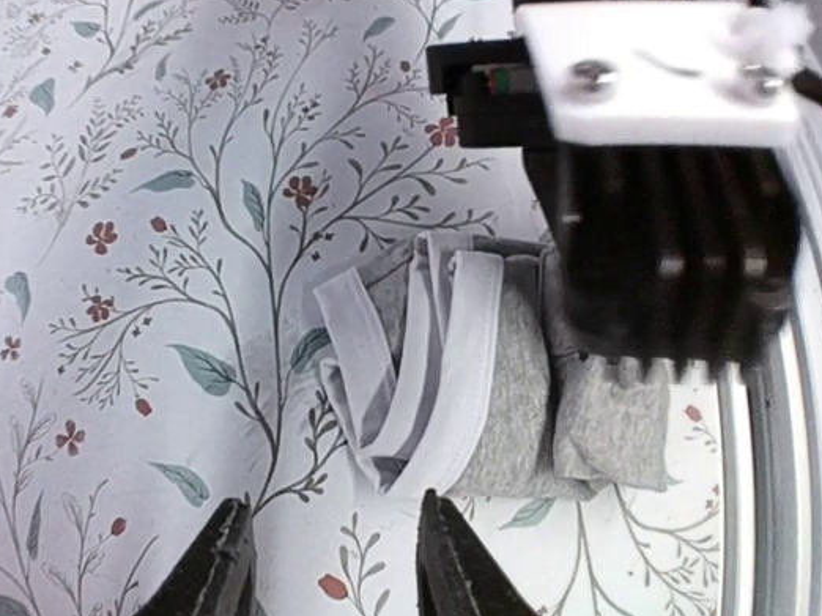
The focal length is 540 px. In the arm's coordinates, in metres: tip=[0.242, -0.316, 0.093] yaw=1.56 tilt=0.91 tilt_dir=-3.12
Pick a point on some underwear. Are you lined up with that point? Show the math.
Underwear: at (507, 397)
Spot straight below the gripper: (351, 511)
Offset right in the image ≈ 0.053 m
Offset up in the image ≈ 0.036 m
Image right, in the arm's axes = (cos(yaw), sin(yaw)) = (cos(1.56), sin(1.56)) = (0.011, 1.000)
Image up, in the arm's axes = (-sin(yaw), cos(yaw)) = (-1.000, 0.011)
Move = offset right · image right + offset up · image up = 0.053 · (0.011, 1.000) + 0.036 · (-1.000, 0.011) = (-0.035, 0.053) m
Goal = tip + move = (0.242, -0.316) + (-0.035, 0.053) = (0.207, -0.263) m
Distance to move = √((-0.035)² + 0.053²) = 0.064 m
Lined up (within 0.02 m)? 0.064 ≥ 0.02, so no
